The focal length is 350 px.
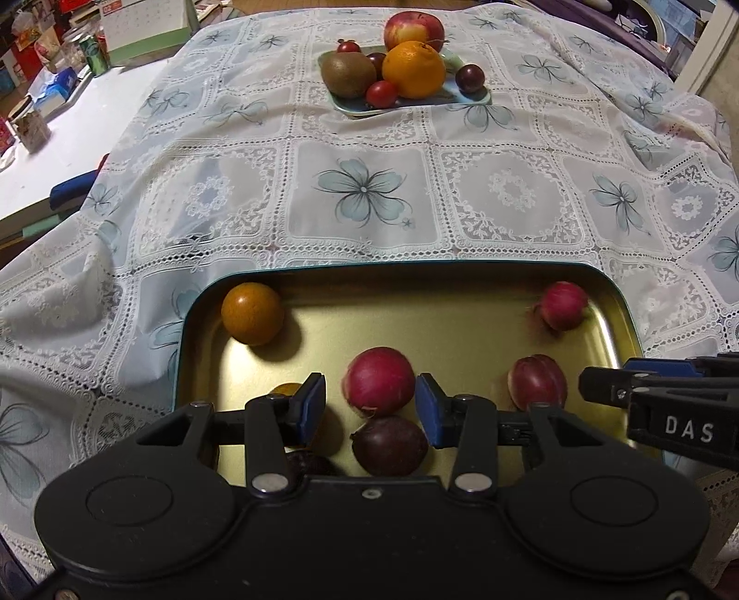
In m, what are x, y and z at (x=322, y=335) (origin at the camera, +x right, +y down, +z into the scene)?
(-0.031, 0.023, 0.225)

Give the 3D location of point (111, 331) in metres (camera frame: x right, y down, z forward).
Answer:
(-0.193, 0.024, 0.204)

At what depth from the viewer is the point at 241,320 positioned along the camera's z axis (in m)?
0.192

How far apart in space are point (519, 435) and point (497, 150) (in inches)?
11.75

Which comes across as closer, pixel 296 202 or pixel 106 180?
pixel 296 202

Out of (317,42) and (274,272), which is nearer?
(274,272)

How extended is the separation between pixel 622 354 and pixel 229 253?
0.308m

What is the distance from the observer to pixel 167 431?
7.6cm

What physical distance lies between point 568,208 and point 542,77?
246 mm

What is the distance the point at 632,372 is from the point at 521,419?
8.8 cm

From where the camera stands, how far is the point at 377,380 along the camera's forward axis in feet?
0.587

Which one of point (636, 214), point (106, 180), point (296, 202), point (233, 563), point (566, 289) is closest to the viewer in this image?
point (233, 563)

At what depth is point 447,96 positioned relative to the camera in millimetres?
352

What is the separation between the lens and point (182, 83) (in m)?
0.393

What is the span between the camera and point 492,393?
213mm

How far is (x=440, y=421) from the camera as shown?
10.2 centimetres

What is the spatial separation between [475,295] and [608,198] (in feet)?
0.663

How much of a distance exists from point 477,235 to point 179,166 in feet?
0.909

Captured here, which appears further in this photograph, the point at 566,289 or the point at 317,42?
the point at 317,42

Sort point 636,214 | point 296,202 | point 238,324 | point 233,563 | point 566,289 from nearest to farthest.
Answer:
1. point 233,563
2. point 238,324
3. point 566,289
4. point 296,202
5. point 636,214

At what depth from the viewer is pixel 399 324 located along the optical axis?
23.0 centimetres

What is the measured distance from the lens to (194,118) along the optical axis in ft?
0.961

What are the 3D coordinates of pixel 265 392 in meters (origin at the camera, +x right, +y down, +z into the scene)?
(-0.066, 0.059, 0.208)
